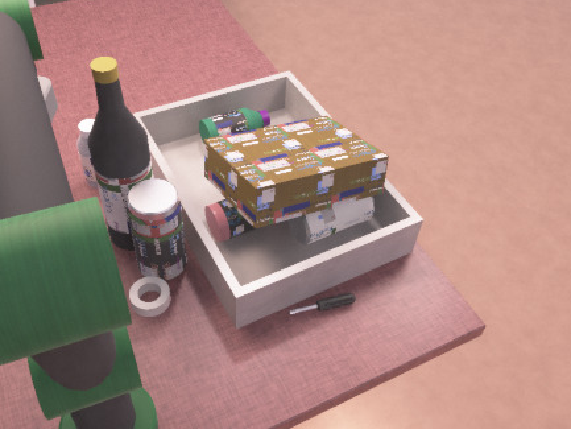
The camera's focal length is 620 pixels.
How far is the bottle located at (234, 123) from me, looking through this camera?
approximately 103.9 cm
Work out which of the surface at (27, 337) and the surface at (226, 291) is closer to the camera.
the surface at (27, 337)
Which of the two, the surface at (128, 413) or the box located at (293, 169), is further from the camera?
the box located at (293, 169)
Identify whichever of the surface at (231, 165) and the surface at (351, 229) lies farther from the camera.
the surface at (351, 229)
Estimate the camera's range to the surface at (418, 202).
approximately 213.1 cm
